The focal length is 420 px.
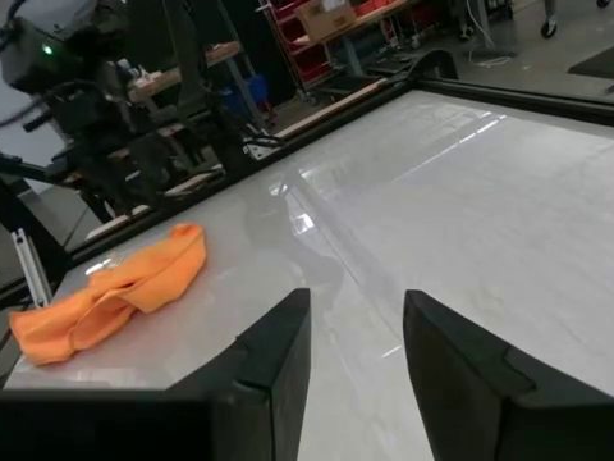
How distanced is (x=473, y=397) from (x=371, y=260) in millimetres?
340

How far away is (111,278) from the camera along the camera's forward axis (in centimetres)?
51.2

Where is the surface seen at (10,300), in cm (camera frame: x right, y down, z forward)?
(-49.5, 11.7, 70.3)

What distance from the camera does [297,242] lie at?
499 mm

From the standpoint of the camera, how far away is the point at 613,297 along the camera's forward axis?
0.855 ft

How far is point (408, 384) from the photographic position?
27.5 cm

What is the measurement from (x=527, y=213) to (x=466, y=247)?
0.066 m

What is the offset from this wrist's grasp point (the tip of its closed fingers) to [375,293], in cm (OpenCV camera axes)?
(4.6, 3.7, 25.5)

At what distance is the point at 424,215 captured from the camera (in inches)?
16.99

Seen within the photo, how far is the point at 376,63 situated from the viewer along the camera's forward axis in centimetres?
336.7

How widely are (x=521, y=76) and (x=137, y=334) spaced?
9.822ft

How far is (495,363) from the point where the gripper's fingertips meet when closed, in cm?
4.6

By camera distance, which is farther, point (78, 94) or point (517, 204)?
point (78, 94)

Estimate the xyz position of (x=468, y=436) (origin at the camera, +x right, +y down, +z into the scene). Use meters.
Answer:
(0.027, 0.035, 0.068)

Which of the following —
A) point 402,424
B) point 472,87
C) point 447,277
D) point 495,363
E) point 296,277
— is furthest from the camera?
point 472,87

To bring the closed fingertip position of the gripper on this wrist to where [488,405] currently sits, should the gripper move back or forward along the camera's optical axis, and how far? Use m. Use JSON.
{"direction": "back", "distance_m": 0.047}

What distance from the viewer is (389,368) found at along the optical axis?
0.958ft

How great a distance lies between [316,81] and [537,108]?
3.358 meters

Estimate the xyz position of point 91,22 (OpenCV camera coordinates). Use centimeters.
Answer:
(-26.2, -25.2, 50.8)

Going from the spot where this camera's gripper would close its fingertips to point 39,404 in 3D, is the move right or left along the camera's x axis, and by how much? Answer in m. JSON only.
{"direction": "left", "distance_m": 0.037}

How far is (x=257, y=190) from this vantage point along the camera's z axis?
2.304 feet

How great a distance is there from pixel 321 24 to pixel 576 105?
2.748 meters

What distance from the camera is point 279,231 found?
1.776 ft

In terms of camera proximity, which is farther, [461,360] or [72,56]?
[72,56]

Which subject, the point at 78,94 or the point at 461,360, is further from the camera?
the point at 78,94

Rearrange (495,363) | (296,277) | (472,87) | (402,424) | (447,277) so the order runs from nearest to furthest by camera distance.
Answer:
(495,363)
(402,424)
(447,277)
(296,277)
(472,87)

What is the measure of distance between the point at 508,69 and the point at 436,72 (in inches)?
101.73
